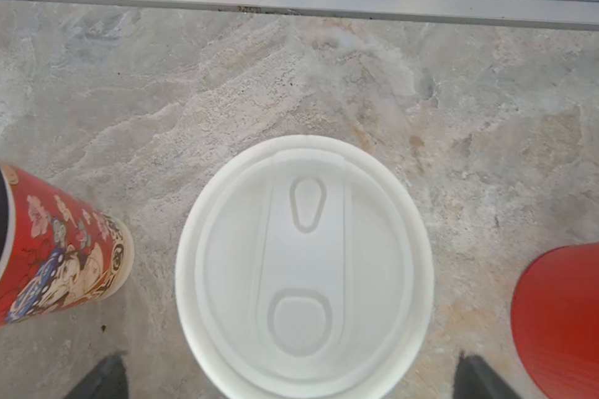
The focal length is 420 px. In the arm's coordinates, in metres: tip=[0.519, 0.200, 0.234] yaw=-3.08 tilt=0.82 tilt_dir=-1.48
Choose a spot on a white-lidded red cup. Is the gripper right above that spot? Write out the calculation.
White-lidded red cup: at (304, 278)
Going straight down, the gripper lands at: (304, 360)
Gap right in the image ≈ -0.001 m
Gap up in the image ≈ 0.022 m
Image right, in the arm's axes = (cos(yaw), sin(yaw)) = (cos(-3.08), sin(-3.08)) = (-0.998, -0.062)
Image up, in the arm's axes = (-sin(yaw), cos(yaw)) = (0.062, -0.998)
Move = gap right × image right + gap up × image up = -0.001 × (-0.998, -0.062) + 0.022 × (0.062, -0.998) = (0.002, -0.022) m
Goal = tip + move = (0.519, 0.200) + (0.002, -0.022) = (0.521, 0.178) m
Distance to move = √(0.002² + (-0.022)²) = 0.022 m
Lined up (within 0.02 m)? 0.022 ≥ 0.02, so no
